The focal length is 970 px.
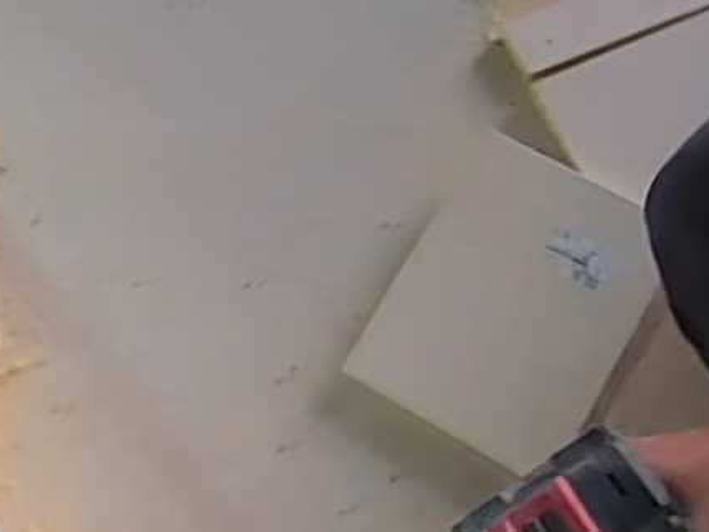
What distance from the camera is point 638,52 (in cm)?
92.4

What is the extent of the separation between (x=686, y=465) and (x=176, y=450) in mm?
488

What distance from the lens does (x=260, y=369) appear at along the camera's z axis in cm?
84.7

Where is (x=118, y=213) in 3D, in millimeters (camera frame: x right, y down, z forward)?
(-223, -49, 911)

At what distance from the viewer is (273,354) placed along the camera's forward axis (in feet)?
2.796

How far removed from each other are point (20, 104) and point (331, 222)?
33.8cm

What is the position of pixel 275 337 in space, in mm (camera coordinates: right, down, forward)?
(-70, 63, 858)

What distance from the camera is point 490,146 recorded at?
2.843 ft

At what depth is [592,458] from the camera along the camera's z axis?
14.82 inches

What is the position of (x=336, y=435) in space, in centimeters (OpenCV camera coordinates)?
(-1.5, 14.1, 81.3)

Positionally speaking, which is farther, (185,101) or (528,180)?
(185,101)

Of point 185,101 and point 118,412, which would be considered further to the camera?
point 185,101

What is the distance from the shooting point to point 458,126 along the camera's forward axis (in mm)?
916

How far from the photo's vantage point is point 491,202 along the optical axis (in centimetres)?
84.6

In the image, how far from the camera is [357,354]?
32.35 inches

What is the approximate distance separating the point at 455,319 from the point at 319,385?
0.427ft

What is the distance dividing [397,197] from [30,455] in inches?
15.59

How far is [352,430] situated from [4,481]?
299 millimetres

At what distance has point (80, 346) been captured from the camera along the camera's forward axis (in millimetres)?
856

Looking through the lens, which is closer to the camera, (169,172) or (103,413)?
(103,413)

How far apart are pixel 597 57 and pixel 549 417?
1.140 feet
